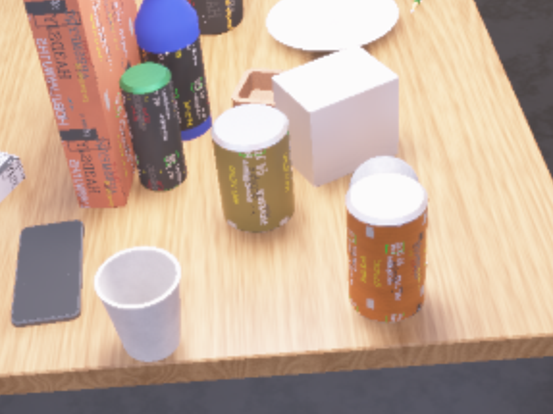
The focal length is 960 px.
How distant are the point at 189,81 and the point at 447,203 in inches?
11.88

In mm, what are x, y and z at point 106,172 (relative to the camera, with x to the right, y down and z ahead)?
(-175, -36, 982)

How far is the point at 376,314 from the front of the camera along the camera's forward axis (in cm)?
85.5

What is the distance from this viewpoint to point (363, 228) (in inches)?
31.36

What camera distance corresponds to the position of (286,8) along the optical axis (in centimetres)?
127.6

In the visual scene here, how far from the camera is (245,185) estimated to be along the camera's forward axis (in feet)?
3.03

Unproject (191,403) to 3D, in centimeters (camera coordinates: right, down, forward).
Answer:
(-15.8, 36.7, 178.2)

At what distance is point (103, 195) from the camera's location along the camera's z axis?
3.291ft

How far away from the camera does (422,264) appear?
83.6 cm

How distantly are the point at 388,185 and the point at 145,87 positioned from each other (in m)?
0.27

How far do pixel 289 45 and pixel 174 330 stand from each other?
0.49 metres

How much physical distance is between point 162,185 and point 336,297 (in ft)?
0.79

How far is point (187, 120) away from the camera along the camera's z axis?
3.535ft

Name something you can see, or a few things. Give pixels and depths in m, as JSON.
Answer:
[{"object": "can", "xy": [153, 126], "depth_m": 0.968}, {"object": "box", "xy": [338, 114], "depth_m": 0.971}, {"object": "phone", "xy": [49, 274], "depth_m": 0.930}]

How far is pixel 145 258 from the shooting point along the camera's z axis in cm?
84.5
